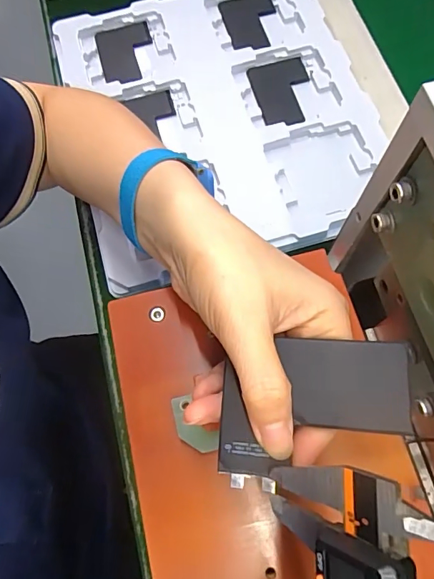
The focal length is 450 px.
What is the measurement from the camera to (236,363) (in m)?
0.183

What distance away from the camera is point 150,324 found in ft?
0.865

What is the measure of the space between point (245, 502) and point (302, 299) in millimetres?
111

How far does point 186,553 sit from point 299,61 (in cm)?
44.1

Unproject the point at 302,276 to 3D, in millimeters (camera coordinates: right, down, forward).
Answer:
(38, -6, 203)

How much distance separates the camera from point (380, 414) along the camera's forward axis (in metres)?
0.185

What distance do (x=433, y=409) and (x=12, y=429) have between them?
8.23 inches

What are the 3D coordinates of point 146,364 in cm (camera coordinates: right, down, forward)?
(-3.9, 4.2, 25.2)

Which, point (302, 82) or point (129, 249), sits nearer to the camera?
point (129, 249)

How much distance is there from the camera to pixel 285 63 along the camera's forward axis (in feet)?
1.487

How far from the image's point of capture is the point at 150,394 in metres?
0.245

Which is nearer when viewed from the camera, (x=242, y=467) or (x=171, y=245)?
(x=242, y=467)

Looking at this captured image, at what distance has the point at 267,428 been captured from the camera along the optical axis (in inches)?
7.13

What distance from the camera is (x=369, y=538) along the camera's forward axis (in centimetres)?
14.5

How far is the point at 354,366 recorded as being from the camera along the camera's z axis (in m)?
0.194

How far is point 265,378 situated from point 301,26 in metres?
0.432

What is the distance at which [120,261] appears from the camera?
1.238ft

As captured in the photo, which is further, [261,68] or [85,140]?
[261,68]

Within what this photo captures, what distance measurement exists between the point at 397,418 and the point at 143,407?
129 mm

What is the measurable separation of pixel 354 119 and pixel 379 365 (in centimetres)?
30.3

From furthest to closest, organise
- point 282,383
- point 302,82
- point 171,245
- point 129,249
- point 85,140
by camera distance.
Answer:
point 302,82, point 129,249, point 85,140, point 171,245, point 282,383

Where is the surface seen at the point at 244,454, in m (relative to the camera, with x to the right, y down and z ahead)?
(0.012, 0.069, 0.191)

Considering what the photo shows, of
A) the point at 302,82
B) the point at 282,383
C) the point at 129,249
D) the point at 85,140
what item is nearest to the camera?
the point at 282,383
